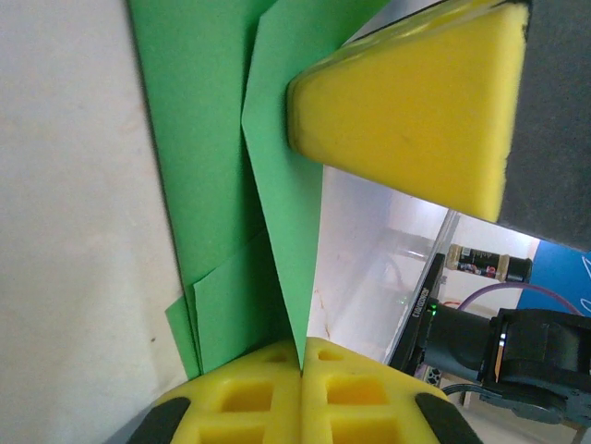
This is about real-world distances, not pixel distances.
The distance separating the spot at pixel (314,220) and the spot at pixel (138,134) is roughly 4.6 cm.
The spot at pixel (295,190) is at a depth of 7.7 cm.
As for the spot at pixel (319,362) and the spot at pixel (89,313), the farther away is the spot at pixel (319,362).
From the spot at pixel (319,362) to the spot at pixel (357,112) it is 5.1 cm.
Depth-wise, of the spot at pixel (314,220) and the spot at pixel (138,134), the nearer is the spot at pixel (138,134).
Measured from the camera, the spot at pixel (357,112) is 6.4 cm away.
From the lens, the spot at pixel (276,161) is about 7.1 cm away.
